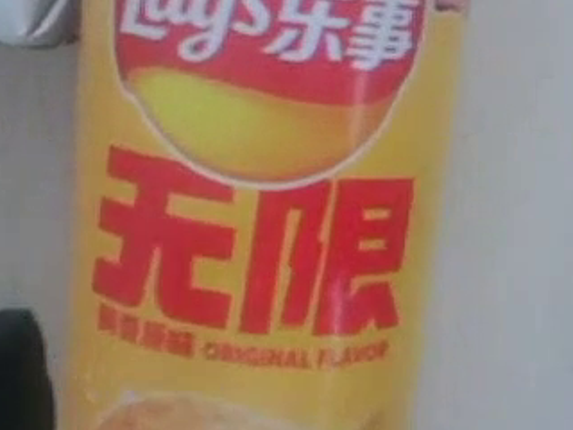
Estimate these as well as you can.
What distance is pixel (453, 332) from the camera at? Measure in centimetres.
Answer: 19.7
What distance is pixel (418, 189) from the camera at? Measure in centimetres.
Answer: 13.5
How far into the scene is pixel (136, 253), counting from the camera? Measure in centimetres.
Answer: 13.5
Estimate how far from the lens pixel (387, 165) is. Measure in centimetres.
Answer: 13.0
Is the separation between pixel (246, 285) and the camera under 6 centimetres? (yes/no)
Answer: No.
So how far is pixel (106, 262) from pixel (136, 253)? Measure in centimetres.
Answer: 0.7
